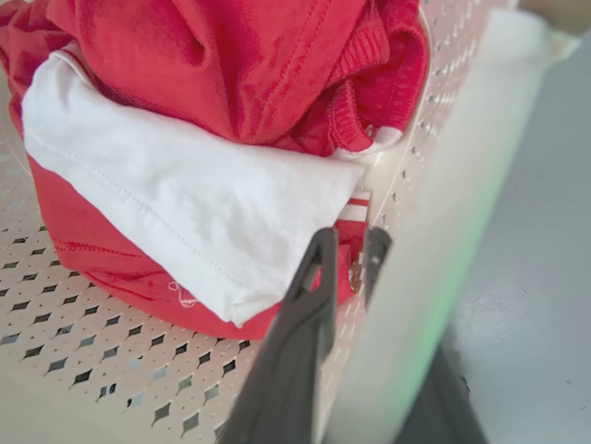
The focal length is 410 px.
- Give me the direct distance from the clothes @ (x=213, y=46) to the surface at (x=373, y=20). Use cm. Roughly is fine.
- I get 7 centimeters.
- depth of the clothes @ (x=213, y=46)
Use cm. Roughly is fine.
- That's 17 centimeters.
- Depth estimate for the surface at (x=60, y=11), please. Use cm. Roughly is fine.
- The surface at (x=60, y=11) sits about 19 centimeters away.
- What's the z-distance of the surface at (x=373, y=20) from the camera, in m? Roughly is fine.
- About 0.16 meters.
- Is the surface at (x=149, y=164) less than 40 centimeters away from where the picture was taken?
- Yes.
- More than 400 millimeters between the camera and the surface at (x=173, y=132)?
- No.
